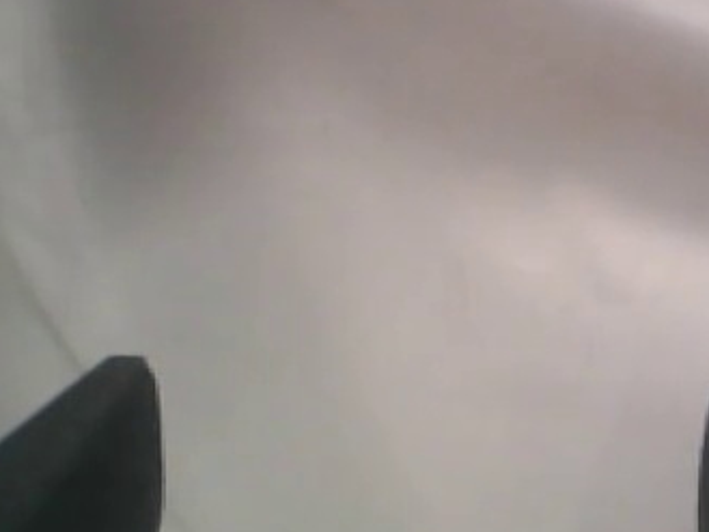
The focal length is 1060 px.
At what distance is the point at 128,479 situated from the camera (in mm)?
111

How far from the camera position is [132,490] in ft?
0.37

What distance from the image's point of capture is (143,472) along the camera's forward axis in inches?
4.59

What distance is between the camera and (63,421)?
10.3cm

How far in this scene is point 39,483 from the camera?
0.301ft

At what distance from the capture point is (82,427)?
101 millimetres

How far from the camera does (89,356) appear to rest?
25.3cm

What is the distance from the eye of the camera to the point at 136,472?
114 millimetres
